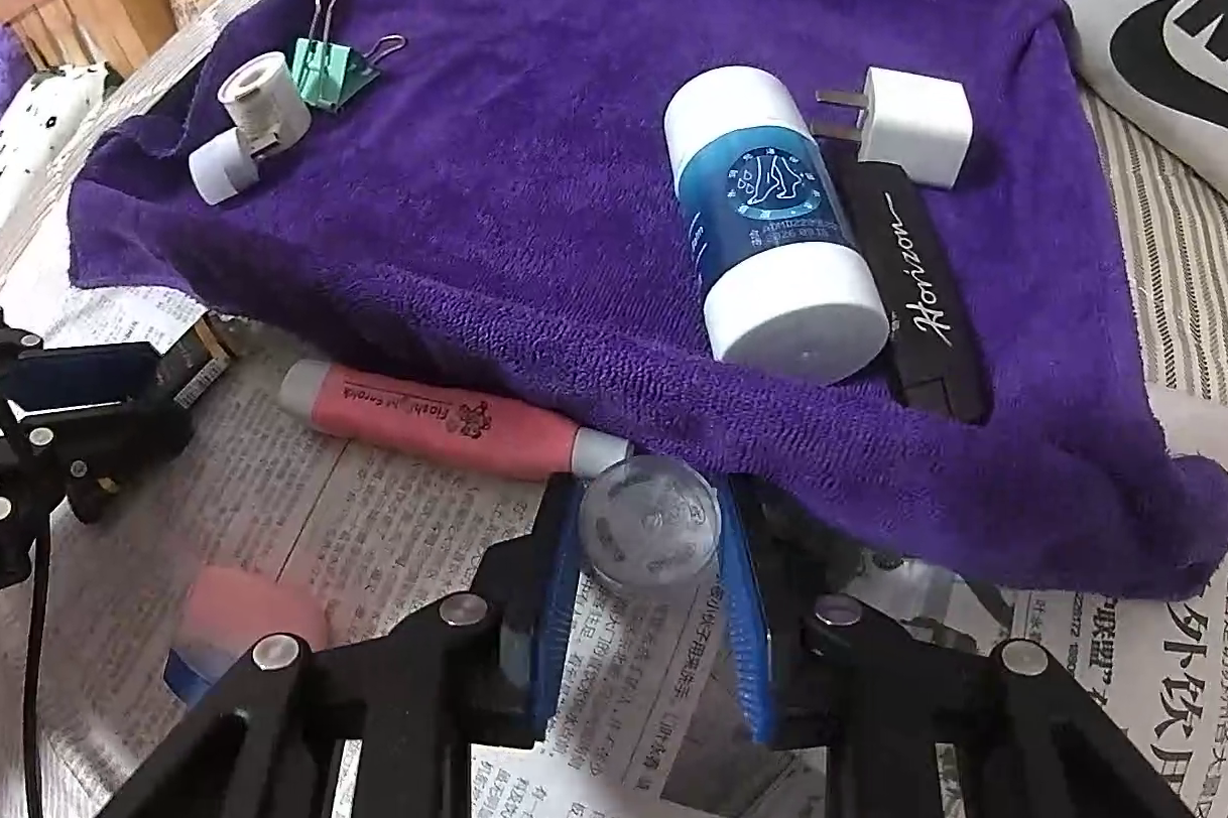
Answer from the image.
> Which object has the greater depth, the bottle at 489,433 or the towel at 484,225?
the towel
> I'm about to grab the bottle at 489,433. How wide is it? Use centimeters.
approximately 1.7 centimeters
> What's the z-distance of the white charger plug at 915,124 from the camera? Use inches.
approximately 5.8 inches
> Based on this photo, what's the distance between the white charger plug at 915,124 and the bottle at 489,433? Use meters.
approximately 0.132 meters
